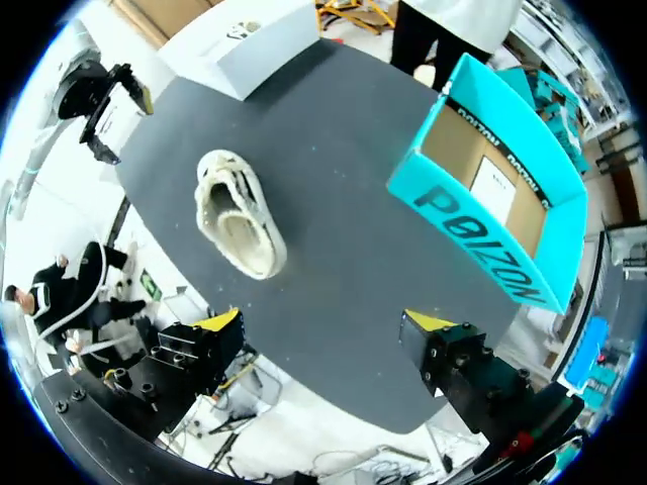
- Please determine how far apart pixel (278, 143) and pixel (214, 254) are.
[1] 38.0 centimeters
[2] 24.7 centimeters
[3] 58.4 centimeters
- 2
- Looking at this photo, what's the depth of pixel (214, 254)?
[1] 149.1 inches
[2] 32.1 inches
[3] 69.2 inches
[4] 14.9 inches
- 4
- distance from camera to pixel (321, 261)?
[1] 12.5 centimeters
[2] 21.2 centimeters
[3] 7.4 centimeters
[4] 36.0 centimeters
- 4
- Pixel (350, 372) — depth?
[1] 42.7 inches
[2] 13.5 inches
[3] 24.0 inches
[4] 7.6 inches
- 2
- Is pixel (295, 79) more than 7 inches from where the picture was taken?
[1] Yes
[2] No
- 1
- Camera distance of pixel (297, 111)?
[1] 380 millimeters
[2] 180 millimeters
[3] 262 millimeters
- 1
